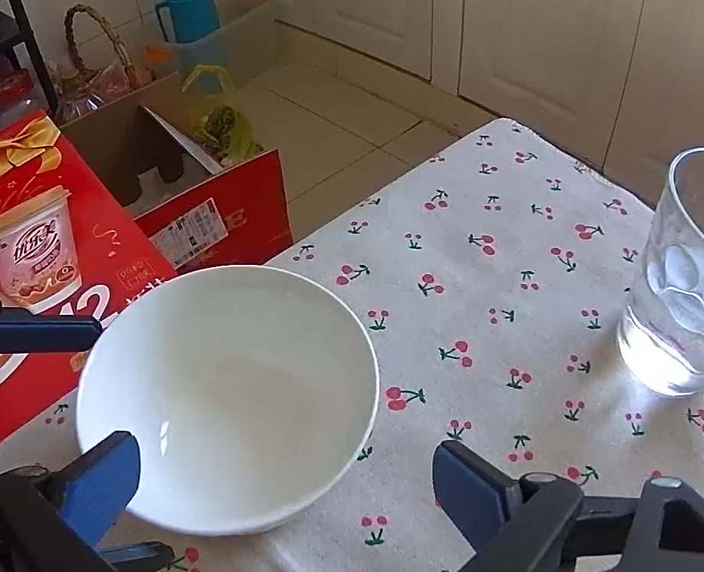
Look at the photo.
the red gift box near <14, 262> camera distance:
345 millimetres
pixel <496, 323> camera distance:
274 millimetres
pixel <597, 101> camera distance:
967 millimetres
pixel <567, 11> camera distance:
895 millimetres
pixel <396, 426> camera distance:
240 millimetres
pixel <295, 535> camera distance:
210 millimetres
